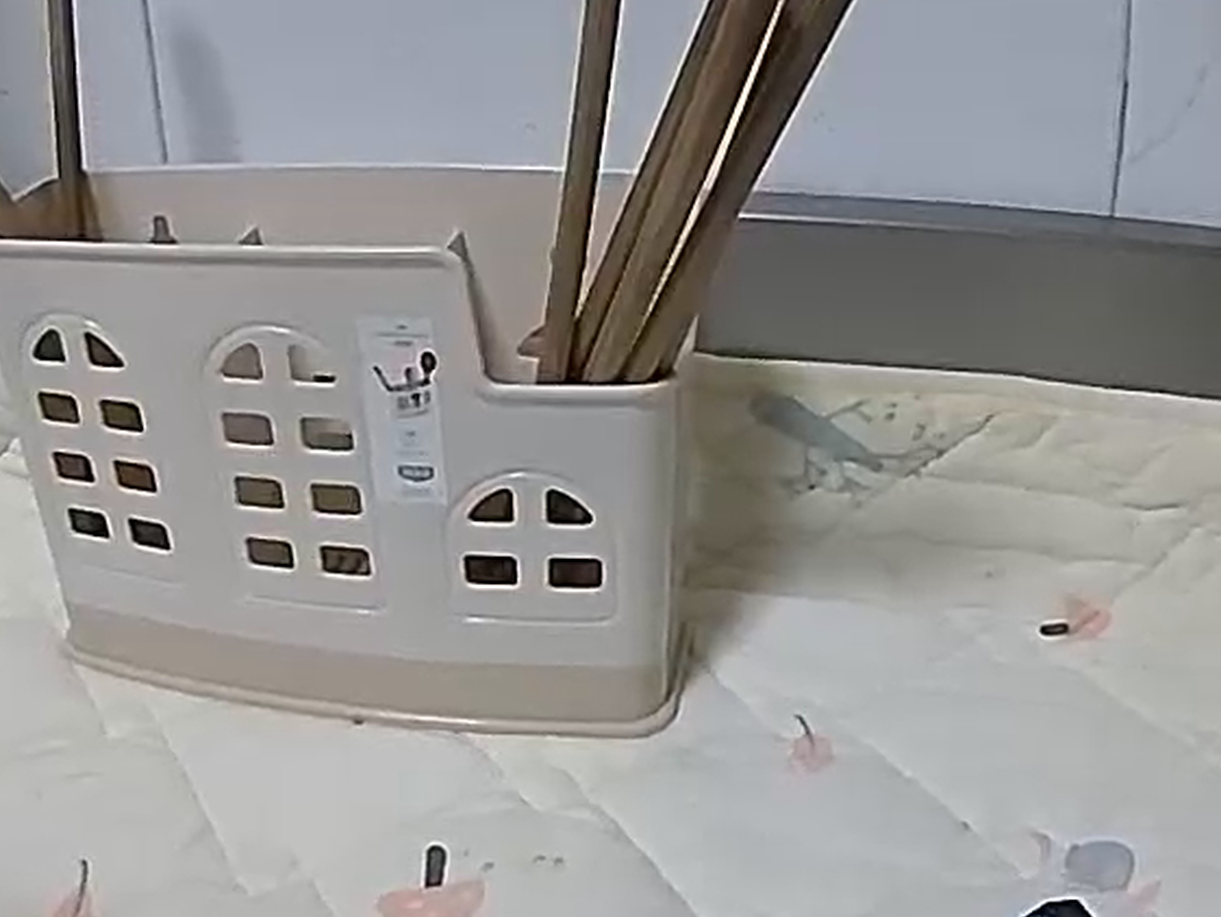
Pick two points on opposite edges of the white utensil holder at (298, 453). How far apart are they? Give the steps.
Physical size ≈ 15.5 cm
Opposite edges: (324, 168), (324, 709)
Apparent size = 709 − 168 = 541 px
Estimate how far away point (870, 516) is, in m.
0.422
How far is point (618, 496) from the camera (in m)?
0.333
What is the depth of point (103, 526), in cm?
38.3
